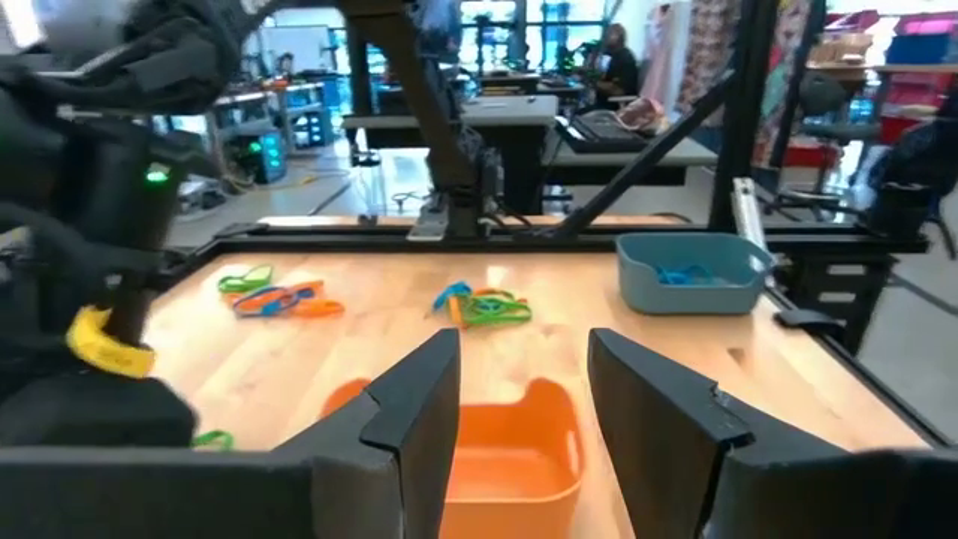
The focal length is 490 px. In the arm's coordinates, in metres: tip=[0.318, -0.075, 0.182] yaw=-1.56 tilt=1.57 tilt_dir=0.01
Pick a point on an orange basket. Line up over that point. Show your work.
Orange basket: at (517, 458)
Spot straight below the gripper: below the picture
Error right in the picture ≈ 0.011 m
Error up in the picture ≈ 0.169 m
Picture right, in the arm's axes = (cos(yaw), sin(yaw)) = (cos(-1.56), sin(-1.56)) = (0.011, -1.000)
Picture up, in the arm's axes = (-sin(yaw), cos(yaw)) = (1.000, 0.011)
Move = error right × picture right + error up × picture up = 0.011 × (0.011, -1.000) + 0.169 × (1.000, 0.011) = (0.169, -0.009) m
Target = tip + move = (0.318, -0.075) + (0.169, -0.009) = (0.487, -0.084) m
Distance to move = √(0.169² + (-0.009)²) = 0.169 m
Lined up before moving (within 0.02 m)? 0.169 ≥ 0.02, so no
